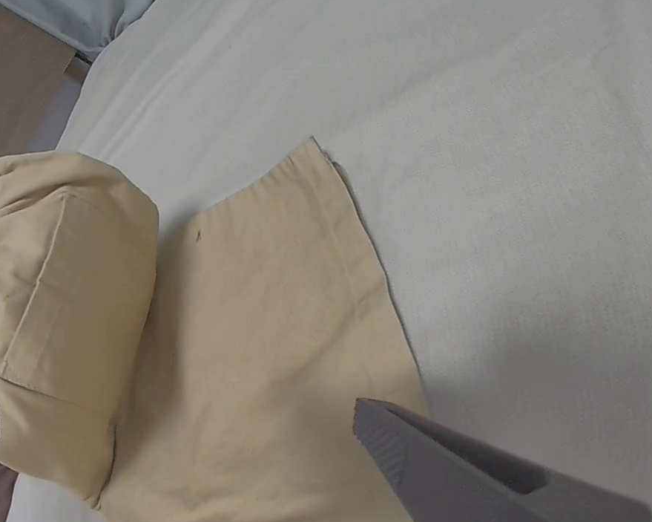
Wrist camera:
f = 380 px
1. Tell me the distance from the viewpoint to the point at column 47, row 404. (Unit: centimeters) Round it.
17 centimeters.
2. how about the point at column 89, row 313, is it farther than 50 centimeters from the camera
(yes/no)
No.
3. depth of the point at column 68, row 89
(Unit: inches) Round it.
41 inches.
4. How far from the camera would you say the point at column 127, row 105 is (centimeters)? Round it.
62 centimeters.
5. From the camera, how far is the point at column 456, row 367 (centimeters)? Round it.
19 centimeters.
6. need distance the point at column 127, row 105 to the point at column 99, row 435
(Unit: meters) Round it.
0.62 meters.
